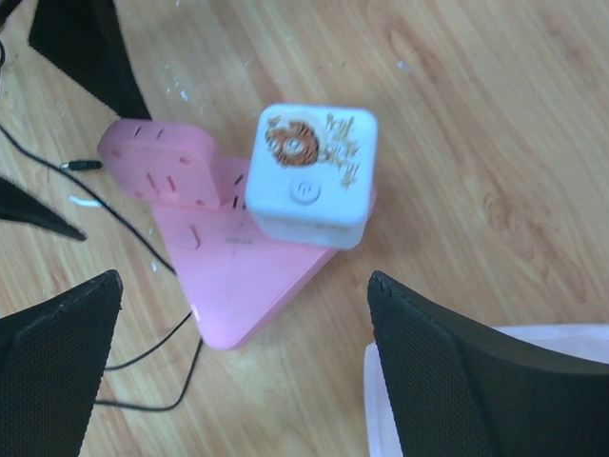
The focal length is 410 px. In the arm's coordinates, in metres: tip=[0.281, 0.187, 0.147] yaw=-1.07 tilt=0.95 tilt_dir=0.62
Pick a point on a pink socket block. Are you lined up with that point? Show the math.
Pink socket block: pixel (245, 271)
Going straight down, the gripper lands at: (274, 272)
Error right in the picture ≈ -0.017 m
Error up in the picture ≈ 0.000 m
Picture right, in the arm's axes = (cos(yaw), sin(yaw)) = (cos(-1.07), sin(-1.07)) = (0.480, -0.877)
Picture up, in the arm's axes = (-sin(yaw), cos(yaw)) = (0.877, 0.480)
Move = error right · picture right + error up · picture up = -0.017 · (0.480, -0.877) + 0.000 · (0.877, 0.480) = (-0.008, 0.015) m
Target = tip + move = (0.281, 0.187) + (-0.008, 0.015) = (0.273, 0.202) m
Distance to move = √((-0.008)² + 0.015²) = 0.017 m
Lined up (within 0.02 m)? 0.017 < 0.02, so yes
